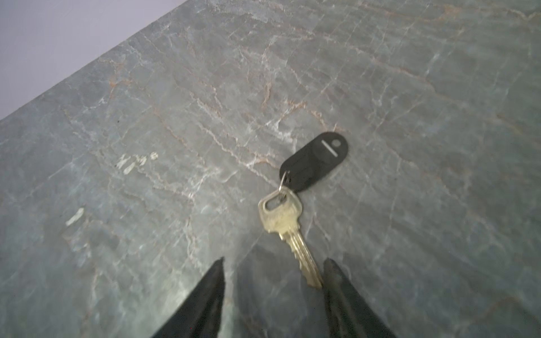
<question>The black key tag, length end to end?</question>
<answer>4.8 cm</answer>
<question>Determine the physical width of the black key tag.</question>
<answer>2.2 cm</answer>
